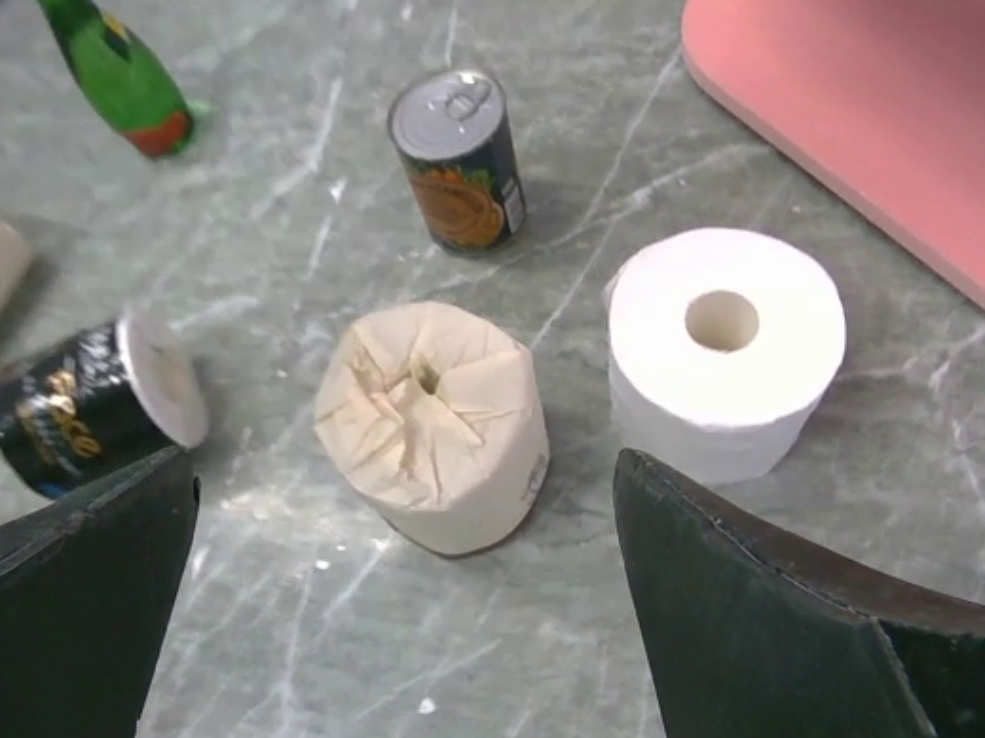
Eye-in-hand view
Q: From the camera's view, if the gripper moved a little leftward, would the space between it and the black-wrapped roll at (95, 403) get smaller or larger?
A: smaller
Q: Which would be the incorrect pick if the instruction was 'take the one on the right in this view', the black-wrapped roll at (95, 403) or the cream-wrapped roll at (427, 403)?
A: the black-wrapped roll
